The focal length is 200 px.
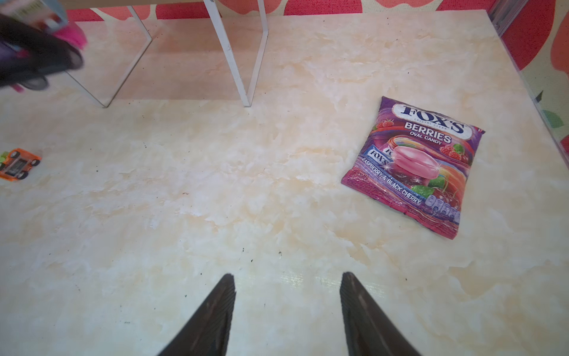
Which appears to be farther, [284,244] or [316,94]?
[316,94]

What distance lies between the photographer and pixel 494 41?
0.355 meters

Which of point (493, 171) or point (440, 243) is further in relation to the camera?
point (493, 171)

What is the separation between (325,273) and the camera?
0.220m

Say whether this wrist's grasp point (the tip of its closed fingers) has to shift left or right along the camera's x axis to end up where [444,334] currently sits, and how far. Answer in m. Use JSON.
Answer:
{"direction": "right", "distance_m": 0.149}

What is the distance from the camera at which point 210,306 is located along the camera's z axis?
0.230 ft

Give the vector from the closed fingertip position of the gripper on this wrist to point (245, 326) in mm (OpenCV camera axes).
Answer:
(-42, 102, 111)

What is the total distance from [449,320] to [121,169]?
0.456 metres

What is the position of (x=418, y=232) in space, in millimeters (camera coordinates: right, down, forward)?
(150, 68, 229)

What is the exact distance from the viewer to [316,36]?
0.416m

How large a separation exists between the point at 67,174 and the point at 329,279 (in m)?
0.423

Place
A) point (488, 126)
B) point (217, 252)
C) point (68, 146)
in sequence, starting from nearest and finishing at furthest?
1. point (217, 252)
2. point (488, 126)
3. point (68, 146)

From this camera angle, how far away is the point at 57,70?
0.112 meters

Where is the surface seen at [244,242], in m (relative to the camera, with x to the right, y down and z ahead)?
(-0.053, 0.084, 0.244)

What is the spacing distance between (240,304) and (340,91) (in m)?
0.323

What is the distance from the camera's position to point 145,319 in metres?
0.218

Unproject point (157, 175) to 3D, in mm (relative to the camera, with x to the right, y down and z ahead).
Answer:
(-196, 9, 300)

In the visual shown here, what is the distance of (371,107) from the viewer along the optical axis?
0.317 m

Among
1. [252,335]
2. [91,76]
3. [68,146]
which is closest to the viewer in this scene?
[252,335]

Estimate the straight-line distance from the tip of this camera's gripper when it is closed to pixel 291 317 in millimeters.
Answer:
145

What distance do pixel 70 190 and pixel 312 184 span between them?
36.7 cm

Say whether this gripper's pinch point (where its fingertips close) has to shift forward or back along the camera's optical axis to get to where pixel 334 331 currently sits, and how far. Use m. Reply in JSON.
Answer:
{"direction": "forward", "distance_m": 0.103}

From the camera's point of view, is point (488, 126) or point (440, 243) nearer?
point (440, 243)

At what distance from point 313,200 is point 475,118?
0.264m

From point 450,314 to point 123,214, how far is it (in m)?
0.403

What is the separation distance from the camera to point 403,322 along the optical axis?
0.640 feet

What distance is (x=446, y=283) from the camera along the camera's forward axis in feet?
0.672
